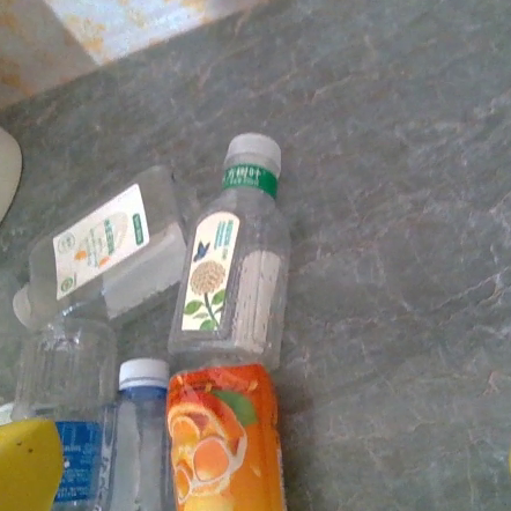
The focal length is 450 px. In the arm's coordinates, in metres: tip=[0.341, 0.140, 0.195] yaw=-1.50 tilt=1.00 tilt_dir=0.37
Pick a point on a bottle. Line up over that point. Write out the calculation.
Bottle: at (227, 325)
Spot straight below the gripper: (426, 478)
Error right in the image ≈ -0.089 m
Error up in the image ≈ 0.078 m
Image right, in the arm's axes = (cos(yaw), sin(yaw)) = (cos(-1.50), sin(-1.50)) = (0.071, -0.997)
Image up, in the arm's axes = (-sin(yaw), cos(yaw)) = (0.997, 0.071)
Move = error right × image right + error up × image up = -0.089 × (0.071, -0.997) + 0.078 × (0.997, 0.071) = (0.071, 0.094) m
New position = tip + move = (0.341, 0.140) + (0.071, 0.094) = (0.412, 0.234) m
Length of the move = √(0.071² + 0.094²) = 0.118 m
Lined up before moving (within 0.02 m)? 0.118 ≥ 0.02, so no
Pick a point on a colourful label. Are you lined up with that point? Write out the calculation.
Colourful label: at (222, 409)
Spot straight below the gripper: (426, 478)
Error right in the image ≈ -0.089 m
Error up in the image ≈ 0.032 m
Image right, in the arm's axes = (cos(yaw), sin(yaw)) = (cos(-1.50), sin(-1.50)) = (0.071, -0.997)
Image up, in the arm's axes = (-sin(yaw), cos(yaw)) = (0.997, 0.071)
Move = error right × image right + error up × image up = -0.089 × (0.071, -0.997) + 0.032 × (0.997, 0.071) = (0.026, 0.091) m
New position = tip + move = (0.341, 0.140) + (0.026, 0.091) = (0.367, 0.231) m
Length of the move = √(0.026² + 0.091²) = 0.095 m
Lined up (within 0.02 m)? 0.095 ≥ 0.02, so no
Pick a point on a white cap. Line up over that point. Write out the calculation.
White cap: at (139, 372)
Spot straight below the gripper: (426, 478)
Error right in the image ≈ -0.162 m
Error up in the image ≈ 0.063 m
Image right, in the arm's axes = (cos(yaw), sin(yaw)) = (cos(-1.50), sin(-1.50)) = (0.071, -0.997)
Image up, in the arm's axes = (-sin(yaw), cos(yaw)) = (0.997, 0.071)
Move = error right × image right + error up × image up = -0.162 × (0.071, -0.997) + 0.063 × (0.997, 0.071) = (0.051, 0.166) m
New position = tip + move = (0.341, 0.140) + (0.051, 0.166) = (0.392, 0.306) m
Length of the move = √(0.051² + 0.166²) = 0.174 m
Lined up before moving (within 0.02 m)? 0.174 ≥ 0.02, so no
